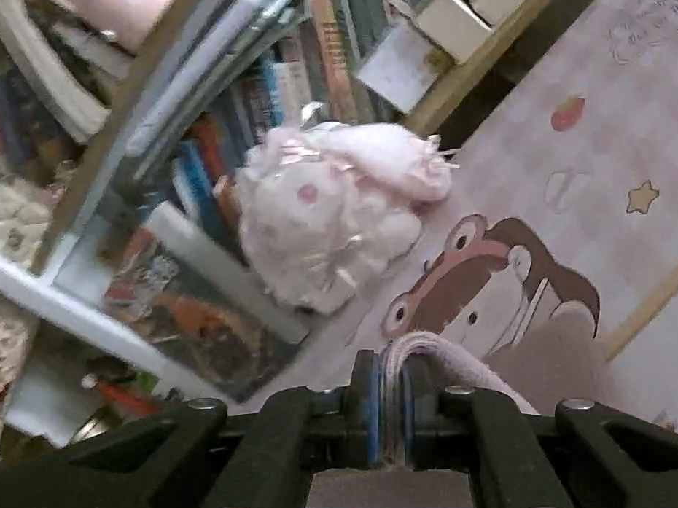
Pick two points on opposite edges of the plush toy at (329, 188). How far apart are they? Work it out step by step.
Actual span ≈ 17.2 cm
Edge pixels: (274, 129), (394, 258)
Span in pixels = sqrt((394 - 274)^2 + (258 - 129)^2) = 176 px
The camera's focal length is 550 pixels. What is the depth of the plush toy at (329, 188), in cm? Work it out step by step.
Distance from the camera = focal length * actual span / span in pixels = 550 * 17.2 / 176 = 53.8 cm
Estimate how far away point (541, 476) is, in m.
0.07
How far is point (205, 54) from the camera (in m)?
0.47
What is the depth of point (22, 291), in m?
0.59
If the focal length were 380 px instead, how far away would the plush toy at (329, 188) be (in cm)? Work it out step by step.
Distance from the camera = focal length * actual span / span in pixels = 380 * 17.2 / 176 = 37.1 cm
